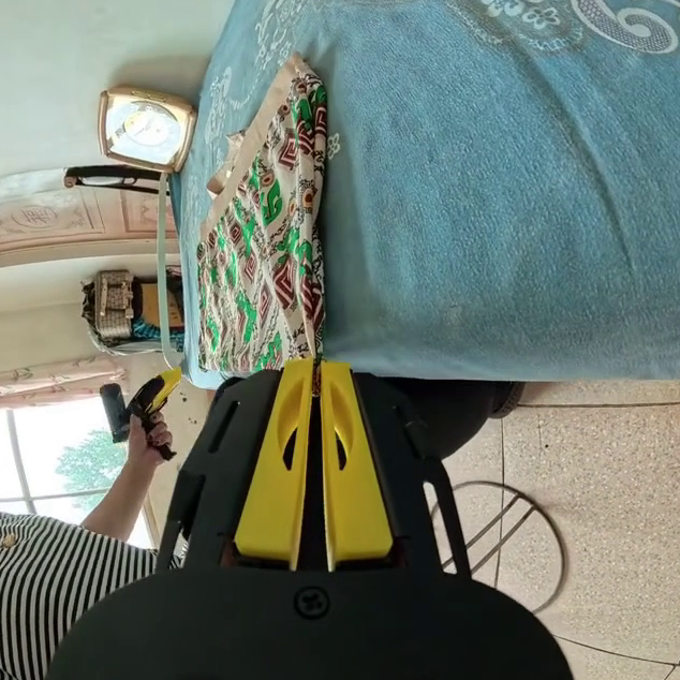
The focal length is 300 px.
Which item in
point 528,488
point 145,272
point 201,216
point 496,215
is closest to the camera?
point 496,215

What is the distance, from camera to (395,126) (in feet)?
0.525

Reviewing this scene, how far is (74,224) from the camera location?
1377mm

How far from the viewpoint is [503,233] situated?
0.113 meters

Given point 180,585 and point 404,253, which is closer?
point 180,585

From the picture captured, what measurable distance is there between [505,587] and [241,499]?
0.977 m

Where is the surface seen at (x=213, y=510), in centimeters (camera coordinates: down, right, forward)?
(3.9, -2.9, 5.9)

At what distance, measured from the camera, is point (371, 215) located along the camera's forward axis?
18.4cm

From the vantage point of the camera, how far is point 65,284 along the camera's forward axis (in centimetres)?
192.5

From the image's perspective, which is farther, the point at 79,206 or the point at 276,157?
the point at 79,206

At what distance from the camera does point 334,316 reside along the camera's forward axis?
226 millimetres

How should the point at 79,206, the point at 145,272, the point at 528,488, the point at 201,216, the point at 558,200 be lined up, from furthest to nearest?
the point at 145,272, the point at 79,206, the point at 201,216, the point at 528,488, the point at 558,200

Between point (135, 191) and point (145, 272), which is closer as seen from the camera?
point (135, 191)

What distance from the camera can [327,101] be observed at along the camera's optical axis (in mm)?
219

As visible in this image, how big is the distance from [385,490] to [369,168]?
189mm

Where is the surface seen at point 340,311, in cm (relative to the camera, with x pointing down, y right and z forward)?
(-2.1, 0.1, 21.8)

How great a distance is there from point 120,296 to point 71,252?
0.532 m

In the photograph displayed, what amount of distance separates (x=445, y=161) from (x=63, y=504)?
4.123m

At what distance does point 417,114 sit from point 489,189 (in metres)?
0.072

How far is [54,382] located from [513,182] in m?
3.497

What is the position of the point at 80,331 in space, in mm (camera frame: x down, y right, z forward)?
(-143, -2578, 2314)

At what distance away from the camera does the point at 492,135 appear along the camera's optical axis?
4.30 inches

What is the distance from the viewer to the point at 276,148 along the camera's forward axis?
0.285 m
